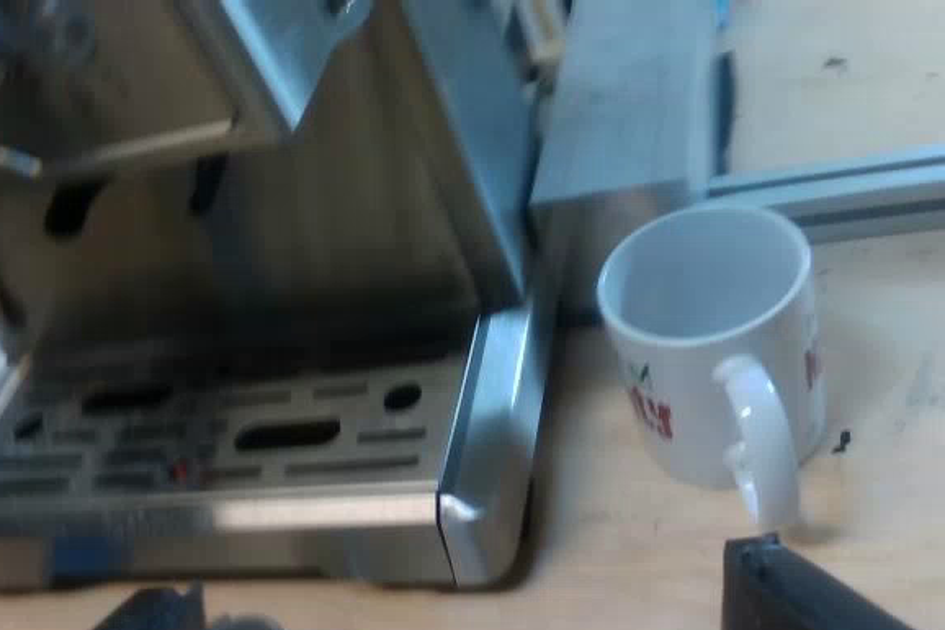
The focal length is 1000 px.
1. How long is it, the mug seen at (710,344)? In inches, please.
Estimated 5in.
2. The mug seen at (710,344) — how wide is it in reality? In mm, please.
Close to 78mm.
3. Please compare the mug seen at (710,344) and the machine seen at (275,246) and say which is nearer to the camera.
Closer: the mug
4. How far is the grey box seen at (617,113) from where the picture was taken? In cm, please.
Approximately 51cm.
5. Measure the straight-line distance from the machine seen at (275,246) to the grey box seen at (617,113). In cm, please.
The distance is about 19cm.
